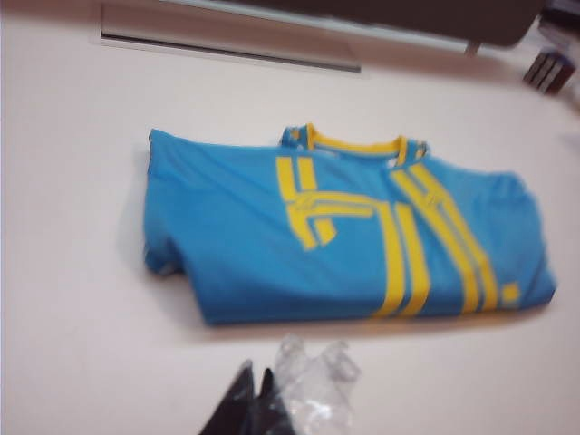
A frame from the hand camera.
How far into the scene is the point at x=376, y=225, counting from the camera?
38.3 cm
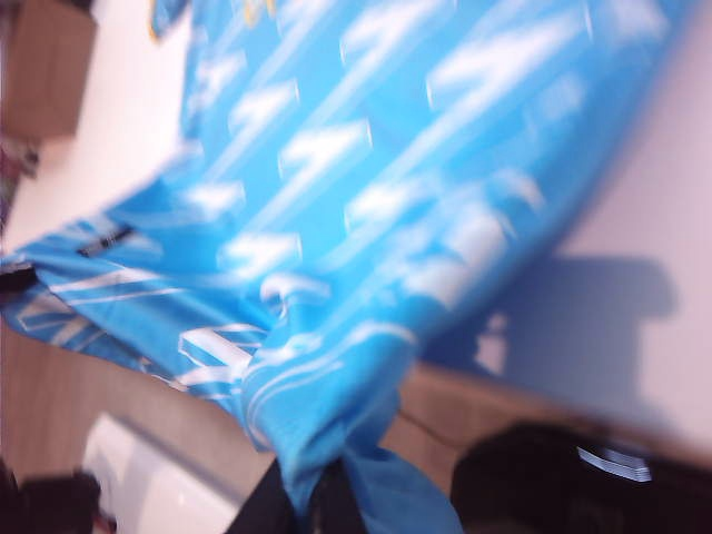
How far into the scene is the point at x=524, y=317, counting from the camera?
24.0 cm
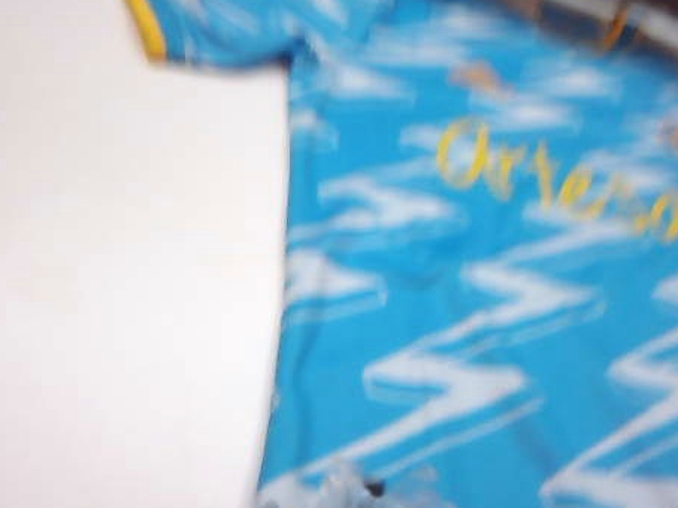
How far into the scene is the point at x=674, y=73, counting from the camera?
65.4 cm
